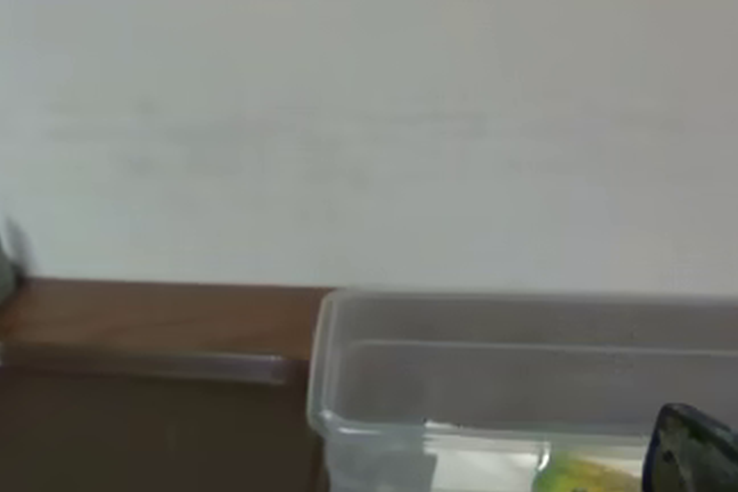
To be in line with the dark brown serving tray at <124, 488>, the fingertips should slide 86 mm left.
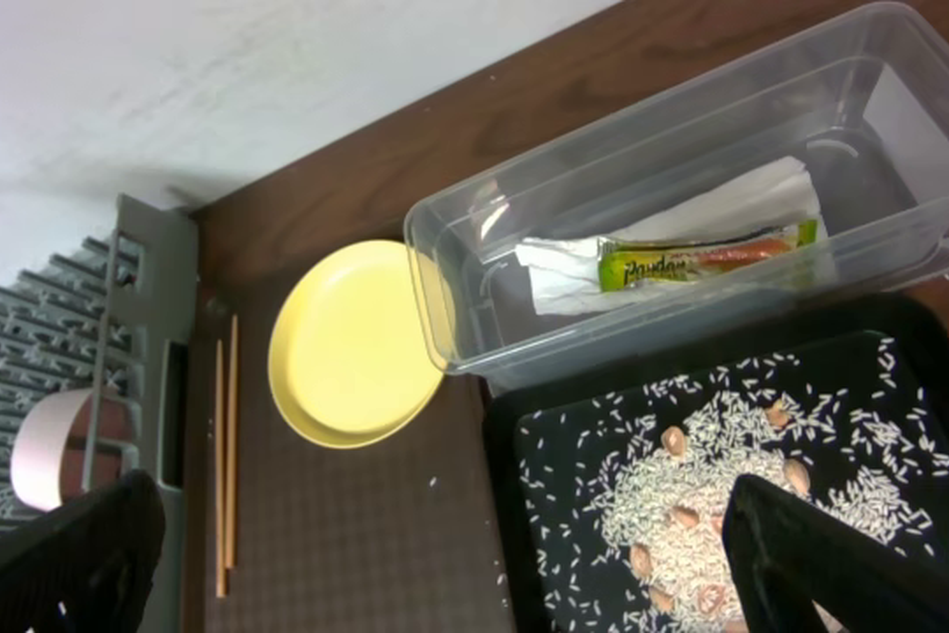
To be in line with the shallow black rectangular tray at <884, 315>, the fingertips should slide 268 mm right.
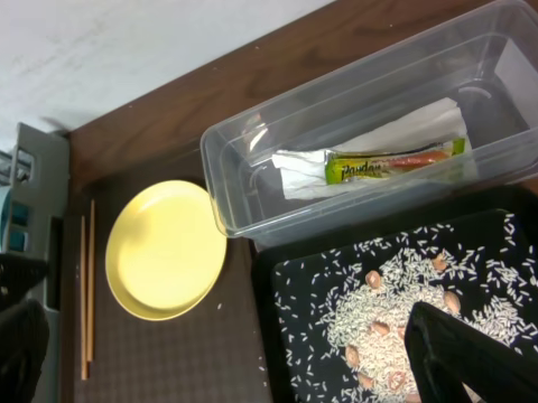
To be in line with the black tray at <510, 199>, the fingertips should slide 268 mm right.
